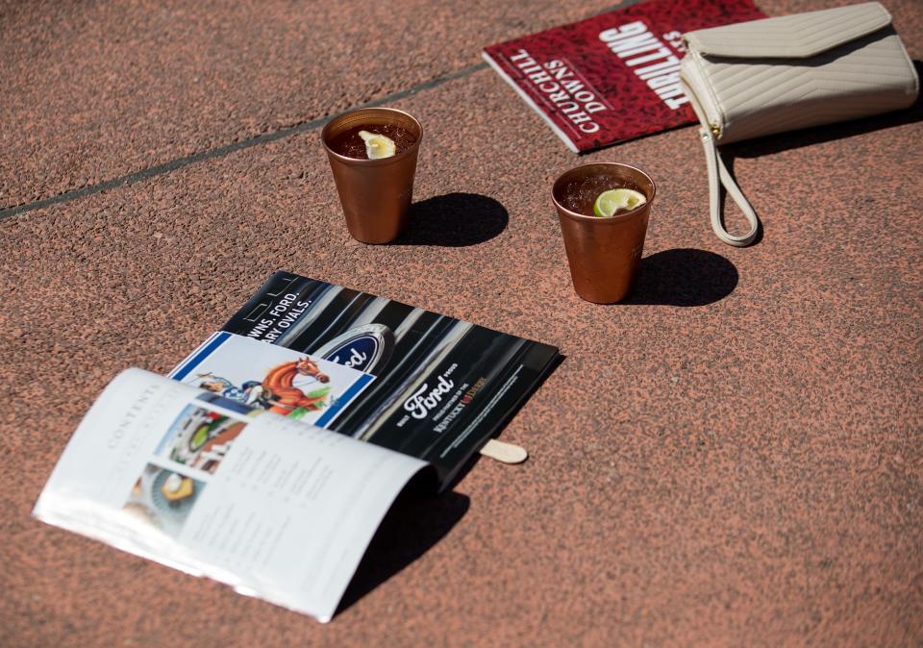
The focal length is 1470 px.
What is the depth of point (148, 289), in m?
1.263
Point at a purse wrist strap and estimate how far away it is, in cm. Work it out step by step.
Pixel: (733, 191)
Opposite edges: (702, 128), (743, 246)
Apparent size = √((743 − 702)² + (246 − 128)²) = 125 px
Physical size ≈ 11.4 cm
Distance = focal length × physical size ÷ apparent size = 1470 × 11.4 ÷ 125 = 134.1 cm
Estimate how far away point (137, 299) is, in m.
1.253
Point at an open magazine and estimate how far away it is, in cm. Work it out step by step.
Pixel: (287, 437)
Opposite edges: (49, 522), (545, 345)
Apparent size = √((545 − 49)² + (522 − 345)²) = 527 px
Physical size ≈ 38.6 cm
Distance = focal length × physical size ÷ apparent size = 1470 × 38.6 ÷ 527 = 107.7 cm
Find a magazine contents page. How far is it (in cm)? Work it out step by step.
Pixel: (224, 490)
Opposite edges: (65, 453), (377, 525)
Apparent size = √((377 − 65)² + (525 − 453)²) = 320 px
Physical size ≈ 22.8 cm
Distance = focal length × physical size ÷ apparent size = 1470 × 22.8 ÷ 320 = 104.7 cm
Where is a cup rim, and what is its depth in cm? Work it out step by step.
Pixel: (603, 218)
Opposite edges: (551, 198), (656, 191)
Apparent size = √((656 − 551)² + (198 − 191)²) = 105 px
Physical size ≈ 8.2 cm
Distance = focal length × physical size ÷ apparent size = 1470 × 8.2 ÷ 105 = 114.8 cm
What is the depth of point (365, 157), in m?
1.244
